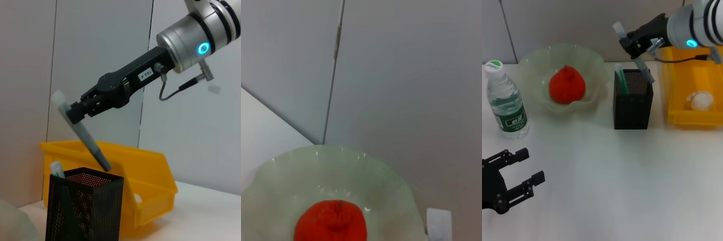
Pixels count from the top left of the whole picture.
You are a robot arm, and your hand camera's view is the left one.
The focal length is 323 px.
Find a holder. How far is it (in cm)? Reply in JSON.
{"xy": [84, 216], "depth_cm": 38.9}
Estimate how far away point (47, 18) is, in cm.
58.5
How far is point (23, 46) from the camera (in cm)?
54.7
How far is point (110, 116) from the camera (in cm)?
81.9
